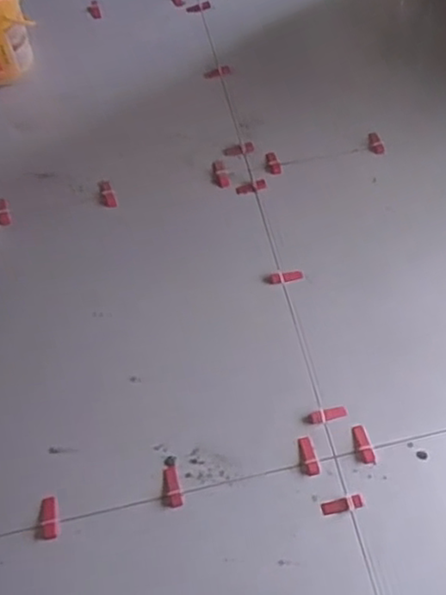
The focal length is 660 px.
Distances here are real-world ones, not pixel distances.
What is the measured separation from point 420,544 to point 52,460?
0.71 metres

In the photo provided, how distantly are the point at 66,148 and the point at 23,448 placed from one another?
74.9cm

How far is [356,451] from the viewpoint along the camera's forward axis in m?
1.28

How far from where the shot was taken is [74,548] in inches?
48.55

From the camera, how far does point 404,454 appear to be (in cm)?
127.7

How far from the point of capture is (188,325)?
1446mm

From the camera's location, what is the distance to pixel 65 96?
5.573 ft

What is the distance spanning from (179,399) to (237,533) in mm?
281

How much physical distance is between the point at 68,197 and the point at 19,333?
1.168ft

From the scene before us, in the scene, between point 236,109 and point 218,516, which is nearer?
point 218,516

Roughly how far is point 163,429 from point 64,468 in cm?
20.1

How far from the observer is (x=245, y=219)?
1601mm

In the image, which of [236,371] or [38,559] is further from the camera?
[236,371]

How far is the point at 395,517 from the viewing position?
1.22 m

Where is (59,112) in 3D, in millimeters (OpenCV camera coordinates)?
(-414, -471, 1686)

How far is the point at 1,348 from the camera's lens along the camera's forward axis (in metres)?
1.46

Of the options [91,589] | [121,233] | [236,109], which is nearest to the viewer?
[91,589]

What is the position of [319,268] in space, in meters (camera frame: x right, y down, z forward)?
(0.225, -0.069, 1.525)

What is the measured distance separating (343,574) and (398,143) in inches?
41.92

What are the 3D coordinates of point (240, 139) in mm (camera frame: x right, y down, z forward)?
(45, -406, 1678)

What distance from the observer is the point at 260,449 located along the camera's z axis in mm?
1296

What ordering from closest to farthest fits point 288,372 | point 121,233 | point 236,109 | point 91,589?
point 91,589
point 288,372
point 121,233
point 236,109
